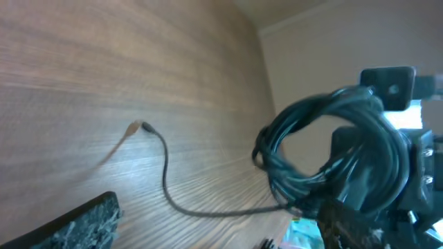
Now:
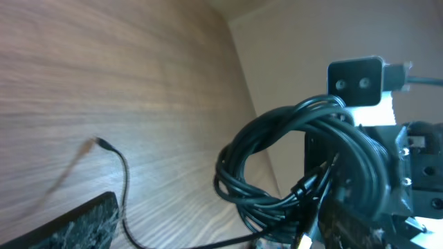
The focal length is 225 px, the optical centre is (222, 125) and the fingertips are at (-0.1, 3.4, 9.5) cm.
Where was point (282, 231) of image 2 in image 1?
[307, 205]
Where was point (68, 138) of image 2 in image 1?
[120, 120]
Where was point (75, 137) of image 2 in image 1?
[124, 119]
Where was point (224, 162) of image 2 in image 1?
[264, 137]
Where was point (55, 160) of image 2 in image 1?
[108, 137]
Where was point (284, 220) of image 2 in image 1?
[309, 196]
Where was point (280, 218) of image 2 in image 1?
[306, 193]
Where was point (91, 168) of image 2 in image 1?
[135, 149]
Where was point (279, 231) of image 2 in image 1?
[304, 205]
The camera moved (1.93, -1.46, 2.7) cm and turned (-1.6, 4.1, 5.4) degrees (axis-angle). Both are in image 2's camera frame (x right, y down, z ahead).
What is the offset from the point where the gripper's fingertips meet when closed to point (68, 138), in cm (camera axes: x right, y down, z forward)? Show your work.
Match in image 1: (120, 120)
Lens distortion: small
Corrected for the turn = (120, 120) rotated by (1.6, -4.1, -5.4) degrees = (100, 124)
Shift in x = 100 - 68 = 32 px
Pixels from centre = 100 - 222 = -122 px
Depth = (focal length * move right - pixels from centre * move ahead) / shift = (225 * 1.93 - (-122) * 2.7) / 32 = (434.25 - (-329.4)) / 32 = 763.65 / 32 = 23.9 cm
Right of the camera = (x - centre x) * depth / focal length = (68 - 222) * 23.9 / 225 = -16.4 cm
Down from the camera = (y - centre y) * depth / focal length = (138 - 125) * 23.9 / 225 = 1.4 cm
Offset = (right, down, depth) - fingertips = (-16.4, 1.4, 23.9) - (-0.1, 3.4, 9.5) = (-16.3, -2.0, 14.4) cm
Between the fingers? no
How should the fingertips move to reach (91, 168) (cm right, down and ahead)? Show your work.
Match in image 1: (135, 149)
Lens distortion: small
Corrected for the turn = (135, 149) rotated by (1.6, -4.1, -5.4) degrees = (119, 152)
Shift in x = 119 - 91 = 28 px
Pixels from centre = 119 - 222 = -103 px
Depth = (focal length * move right - pixels from centre * move ahead) / shift = (225 * 1.93 - (-103) * 2.7) / 28 = (434.25 - (-278.1)) / 28 = 712.35 / 28 = 25.4 cm
Right of the camera = (x - centre x) * depth / focal length = (91 - 222) * 25.4 / 225 = -14.8 cm
Down from the camera = (y - centre y) * depth / focal length = (168 - 125) * 25.4 / 225 = 4.9 cm
Offset = (right, down, depth) - fingertips = (-14.8, 4.9, 25.4) - (-0.1, 3.4, 9.5) = (-14.7, 1.5, 15.9) cm
Between the fingers? no
